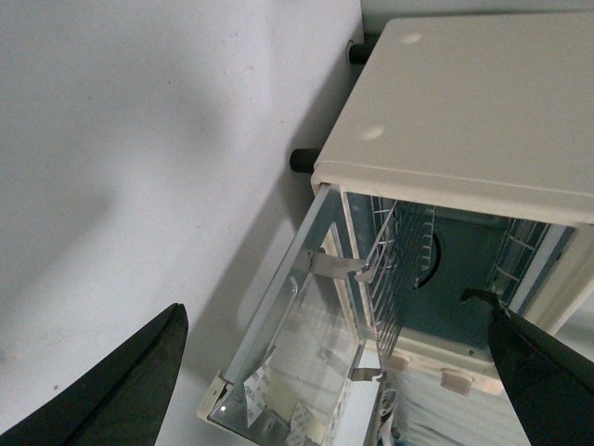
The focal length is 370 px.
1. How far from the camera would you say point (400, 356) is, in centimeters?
45.4 cm
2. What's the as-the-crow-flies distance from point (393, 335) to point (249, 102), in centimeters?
31.6 cm
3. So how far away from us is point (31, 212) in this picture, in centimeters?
12.4 cm
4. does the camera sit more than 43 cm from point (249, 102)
no
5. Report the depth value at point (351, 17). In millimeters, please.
339 mm
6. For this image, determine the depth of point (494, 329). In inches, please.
3.8 in
